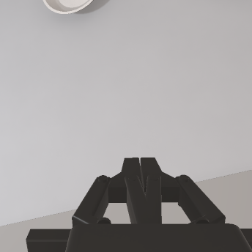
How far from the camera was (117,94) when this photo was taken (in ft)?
0.894

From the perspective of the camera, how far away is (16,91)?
12.07 inches

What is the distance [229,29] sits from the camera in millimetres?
251

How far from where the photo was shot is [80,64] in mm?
288

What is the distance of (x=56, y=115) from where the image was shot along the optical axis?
28.8cm

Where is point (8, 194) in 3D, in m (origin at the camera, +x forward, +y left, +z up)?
(0.292, 0.134, -0.078)

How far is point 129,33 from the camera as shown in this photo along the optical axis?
27.7 centimetres

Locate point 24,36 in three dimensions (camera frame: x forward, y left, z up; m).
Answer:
(0.314, 0.131, 0.115)

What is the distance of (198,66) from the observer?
25.4 cm

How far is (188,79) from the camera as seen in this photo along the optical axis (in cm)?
25.5

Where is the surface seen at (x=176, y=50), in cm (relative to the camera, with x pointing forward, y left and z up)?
(26.2, -5.2, 7.9)

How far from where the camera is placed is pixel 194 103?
0.251 meters
